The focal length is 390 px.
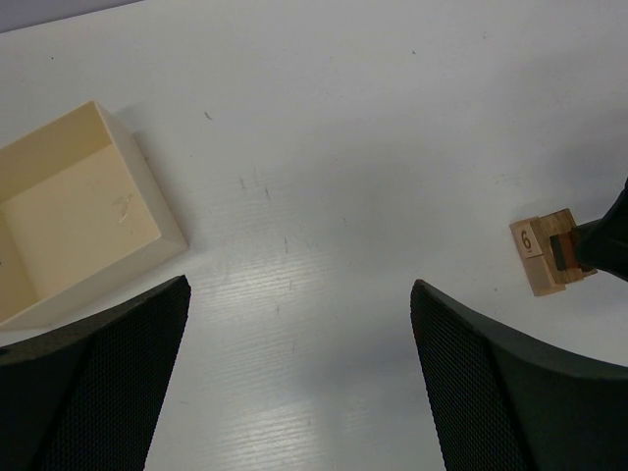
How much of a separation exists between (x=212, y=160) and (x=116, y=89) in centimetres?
14.3

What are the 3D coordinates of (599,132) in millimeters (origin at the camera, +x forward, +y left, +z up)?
(401, -302, 111)

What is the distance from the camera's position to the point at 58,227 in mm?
401

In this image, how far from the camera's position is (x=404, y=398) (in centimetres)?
36.2

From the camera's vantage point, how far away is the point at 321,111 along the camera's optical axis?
415 mm

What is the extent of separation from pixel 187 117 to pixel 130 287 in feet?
0.630

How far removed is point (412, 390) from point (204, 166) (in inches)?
12.14

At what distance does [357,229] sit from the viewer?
1.285 feet

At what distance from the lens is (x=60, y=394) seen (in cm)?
7.4

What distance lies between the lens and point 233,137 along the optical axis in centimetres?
41.3

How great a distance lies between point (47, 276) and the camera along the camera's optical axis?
1.288ft

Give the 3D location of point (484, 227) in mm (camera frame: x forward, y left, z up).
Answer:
(388, -174, 11)

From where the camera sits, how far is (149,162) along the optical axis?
412mm

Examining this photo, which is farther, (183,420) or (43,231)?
(43,231)

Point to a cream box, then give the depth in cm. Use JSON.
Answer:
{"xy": [69, 210], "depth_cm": 40.3}

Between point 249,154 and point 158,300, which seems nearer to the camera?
point 158,300

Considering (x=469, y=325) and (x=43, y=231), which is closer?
(x=469, y=325)

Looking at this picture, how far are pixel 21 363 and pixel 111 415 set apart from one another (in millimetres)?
33
